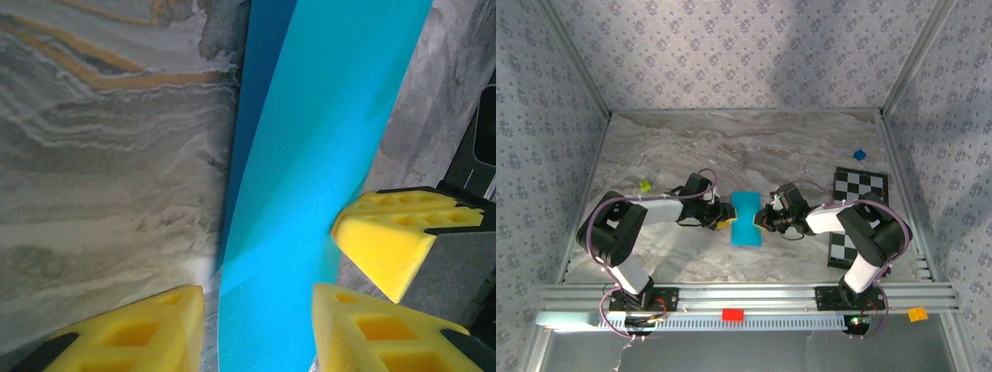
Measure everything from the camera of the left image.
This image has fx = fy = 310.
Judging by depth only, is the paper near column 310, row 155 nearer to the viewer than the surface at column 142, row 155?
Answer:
nope
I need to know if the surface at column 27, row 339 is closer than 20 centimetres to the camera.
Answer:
yep
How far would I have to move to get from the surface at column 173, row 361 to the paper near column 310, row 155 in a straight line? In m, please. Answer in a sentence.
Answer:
distance from the surface at column 173, row 361 to the paper near column 310, row 155 is roughly 0.073 metres
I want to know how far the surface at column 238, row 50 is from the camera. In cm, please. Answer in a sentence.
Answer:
Seen from the camera, the surface at column 238, row 50 lies at a depth of 7.2 centimetres.
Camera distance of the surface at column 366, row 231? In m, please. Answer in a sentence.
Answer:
The z-distance from the camera to the surface at column 366, row 231 is 0.137 metres.
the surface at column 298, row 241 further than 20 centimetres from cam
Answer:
nope
